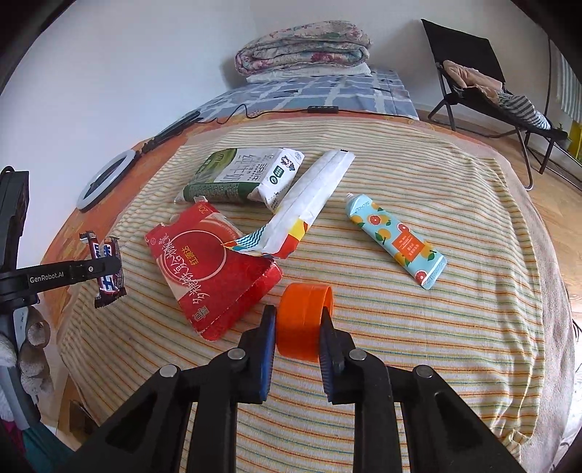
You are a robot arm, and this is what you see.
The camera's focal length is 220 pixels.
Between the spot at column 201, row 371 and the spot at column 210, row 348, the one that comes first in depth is the spot at column 201, row 371.
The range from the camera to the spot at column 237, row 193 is 20.8 cm.
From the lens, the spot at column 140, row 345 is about 15.4 cm away.
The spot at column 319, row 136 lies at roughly 29.2 cm from the camera.
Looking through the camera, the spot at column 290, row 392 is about 12.2 cm away.
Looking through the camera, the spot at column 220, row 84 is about 97.7 cm away.
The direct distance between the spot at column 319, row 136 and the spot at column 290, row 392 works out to 31.0 cm.
